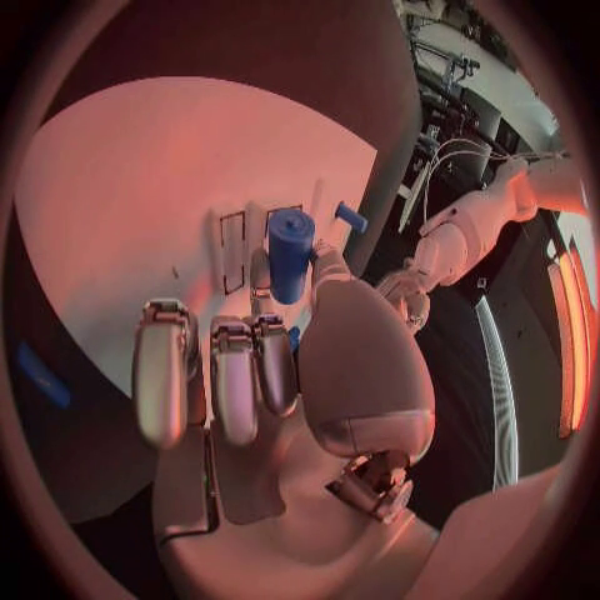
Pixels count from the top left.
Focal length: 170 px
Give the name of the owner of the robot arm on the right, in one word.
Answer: Unknown
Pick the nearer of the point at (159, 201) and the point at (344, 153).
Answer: point at (159, 201)
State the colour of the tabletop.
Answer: The tabletop looks white with a pinkish tint.
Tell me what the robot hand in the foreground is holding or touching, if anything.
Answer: It appears to be holding a blue cylindrical object near its thumb and fingertips.
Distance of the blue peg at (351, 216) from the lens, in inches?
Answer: 8.0
